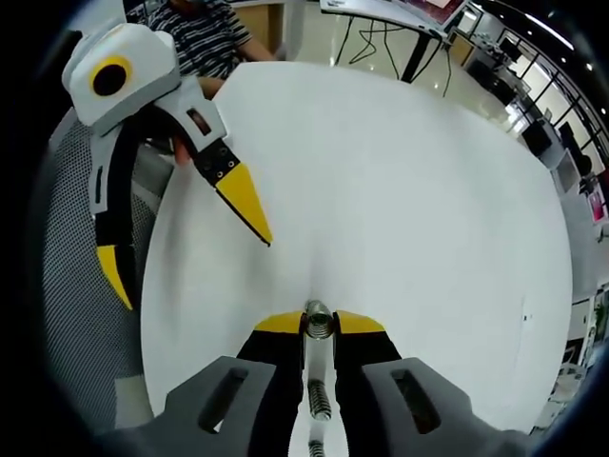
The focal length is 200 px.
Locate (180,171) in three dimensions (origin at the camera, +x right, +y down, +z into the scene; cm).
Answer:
(-17.1, -6.9, 21.4)

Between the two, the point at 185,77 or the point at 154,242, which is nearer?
the point at 185,77

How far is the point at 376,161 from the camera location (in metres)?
0.240

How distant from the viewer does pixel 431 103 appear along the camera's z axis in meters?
0.320

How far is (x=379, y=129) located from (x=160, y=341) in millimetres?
394

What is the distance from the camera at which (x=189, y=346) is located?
0.485 ft

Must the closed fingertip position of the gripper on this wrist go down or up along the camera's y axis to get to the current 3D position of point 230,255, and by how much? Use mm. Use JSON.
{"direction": "up", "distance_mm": 31}

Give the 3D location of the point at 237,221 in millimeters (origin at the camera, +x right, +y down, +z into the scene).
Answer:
(-78, -4, 198)

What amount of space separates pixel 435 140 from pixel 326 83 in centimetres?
21.4

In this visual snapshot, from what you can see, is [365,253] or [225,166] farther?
[365,253]

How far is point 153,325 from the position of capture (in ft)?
0.487

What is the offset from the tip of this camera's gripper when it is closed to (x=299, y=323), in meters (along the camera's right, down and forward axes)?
(-0.011, -0.013, -0.034)

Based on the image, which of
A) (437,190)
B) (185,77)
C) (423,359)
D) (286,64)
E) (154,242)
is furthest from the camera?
(286,64)

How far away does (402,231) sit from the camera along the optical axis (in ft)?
0.686

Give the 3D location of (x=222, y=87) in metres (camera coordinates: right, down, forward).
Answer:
(-0.167, -0.254, 0.280)

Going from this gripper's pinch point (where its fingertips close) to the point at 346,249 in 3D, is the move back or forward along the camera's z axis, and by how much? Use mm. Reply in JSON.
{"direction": "forward", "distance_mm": 72}

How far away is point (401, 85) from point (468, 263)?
374mm

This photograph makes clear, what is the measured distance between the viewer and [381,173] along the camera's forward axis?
23.3 centimetres

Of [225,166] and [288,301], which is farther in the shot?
[288,301]

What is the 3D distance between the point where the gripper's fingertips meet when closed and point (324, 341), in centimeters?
6.0

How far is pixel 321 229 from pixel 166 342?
21.1cm

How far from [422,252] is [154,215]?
0.327 meters

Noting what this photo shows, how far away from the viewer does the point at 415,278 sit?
0.629ft

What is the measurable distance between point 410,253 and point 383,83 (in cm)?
34.3

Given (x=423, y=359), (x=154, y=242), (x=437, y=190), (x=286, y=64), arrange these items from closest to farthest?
1. (x=423, y=359)
2. (x=154, y=242)
3. (x=437, y=190)
4. (x=286, y=64)

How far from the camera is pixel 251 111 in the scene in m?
0.256

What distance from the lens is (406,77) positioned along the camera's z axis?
1.610 feet
